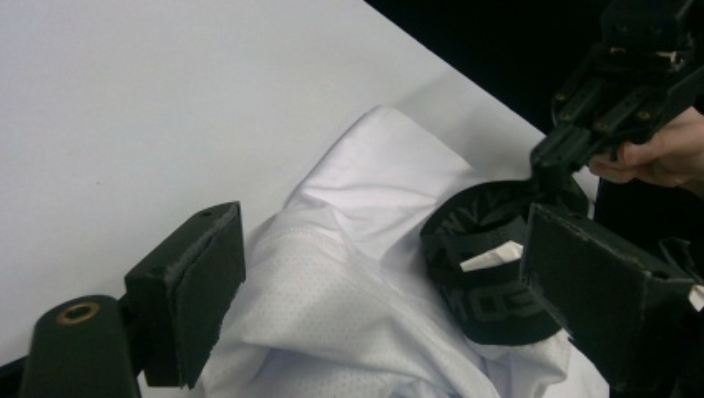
the bunched garment at pixel [357, 291] range from camera:
14.4 cm
depth at the waistband at pixel [482, 274]:
17.7 cm
the point at [216, 178] z-depth:
18.9 cm
